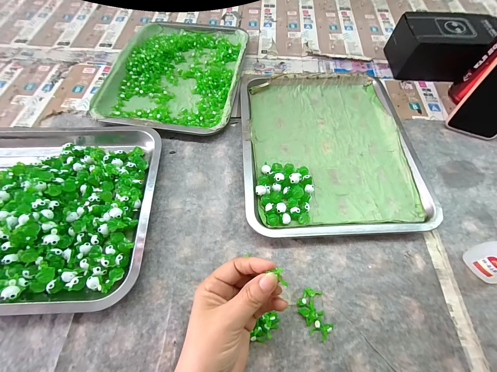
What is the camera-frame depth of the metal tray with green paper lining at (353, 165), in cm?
36.7
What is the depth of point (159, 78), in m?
0.45
